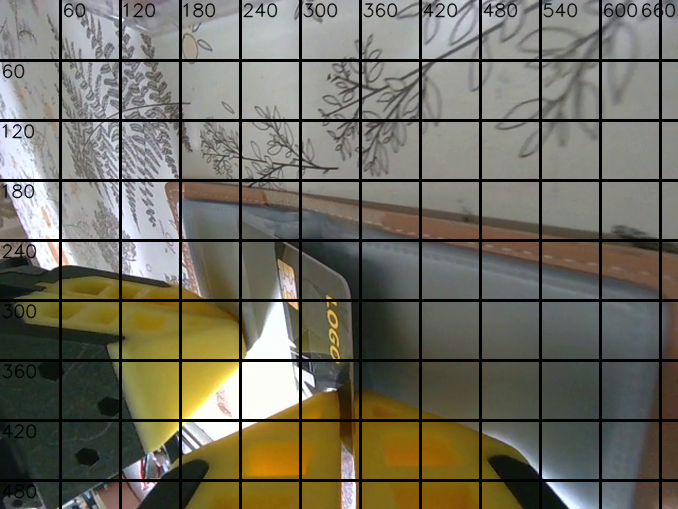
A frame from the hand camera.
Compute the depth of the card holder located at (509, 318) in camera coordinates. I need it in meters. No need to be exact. 0.07
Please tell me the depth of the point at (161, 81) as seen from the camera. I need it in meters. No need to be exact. 0.13
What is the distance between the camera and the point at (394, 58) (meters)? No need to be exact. 0.07
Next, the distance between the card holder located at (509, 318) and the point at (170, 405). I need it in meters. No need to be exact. 0.10
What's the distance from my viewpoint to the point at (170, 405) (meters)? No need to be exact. 0.12
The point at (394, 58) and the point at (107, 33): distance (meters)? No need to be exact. 0.13
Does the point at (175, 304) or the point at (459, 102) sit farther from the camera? point at (175, 304)
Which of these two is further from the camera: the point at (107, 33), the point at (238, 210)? point at (107, 33)
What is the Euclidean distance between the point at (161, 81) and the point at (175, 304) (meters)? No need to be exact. 0.07
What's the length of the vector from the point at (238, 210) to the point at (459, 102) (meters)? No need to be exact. 0.07
